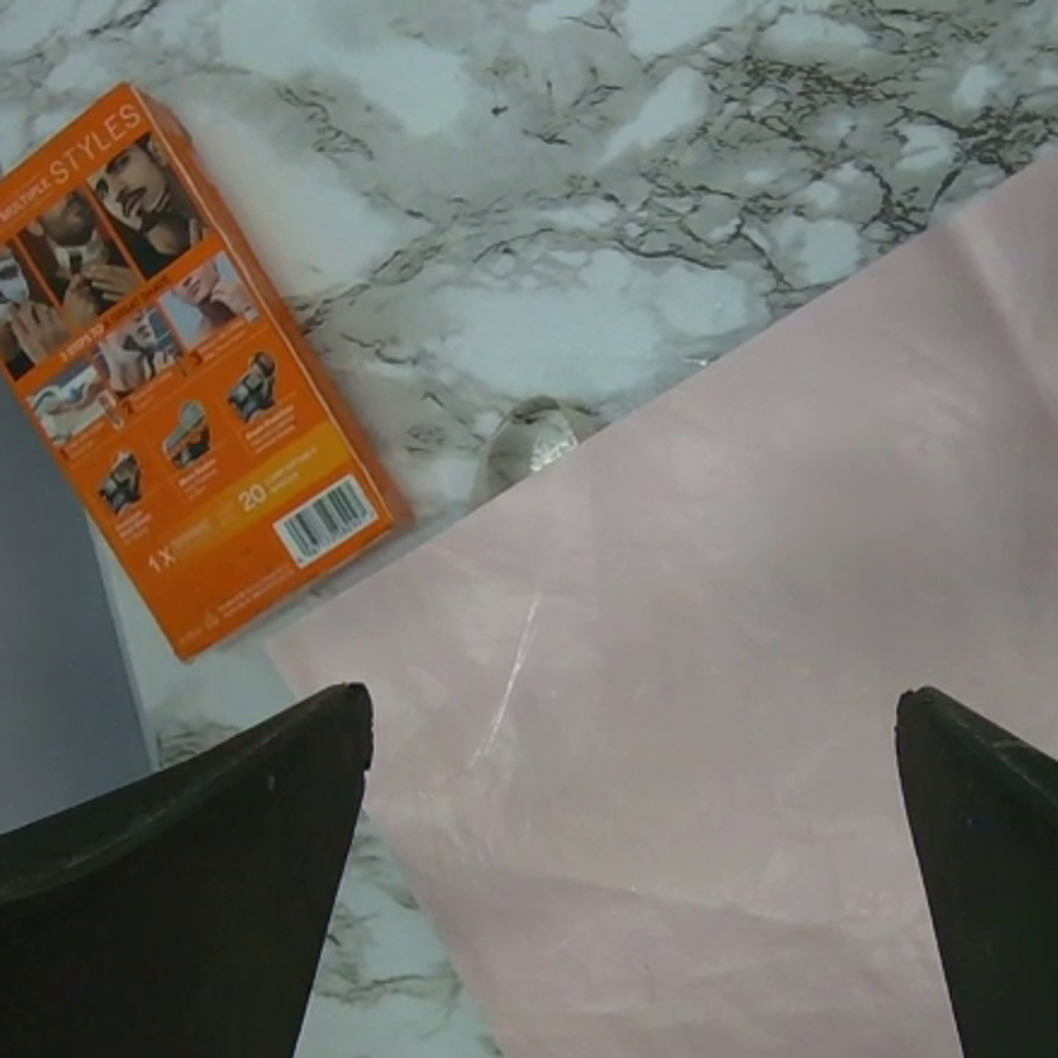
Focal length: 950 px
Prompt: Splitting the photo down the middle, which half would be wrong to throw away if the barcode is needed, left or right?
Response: left

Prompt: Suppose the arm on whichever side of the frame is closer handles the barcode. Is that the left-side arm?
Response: yes

